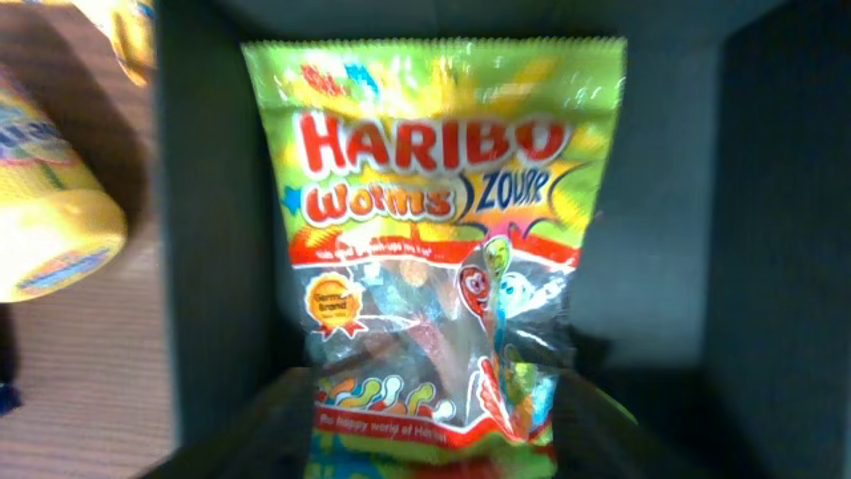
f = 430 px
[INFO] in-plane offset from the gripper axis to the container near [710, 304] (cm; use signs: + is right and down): 12.0, 3.2
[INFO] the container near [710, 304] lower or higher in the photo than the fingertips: higher
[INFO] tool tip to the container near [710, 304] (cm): 14.8
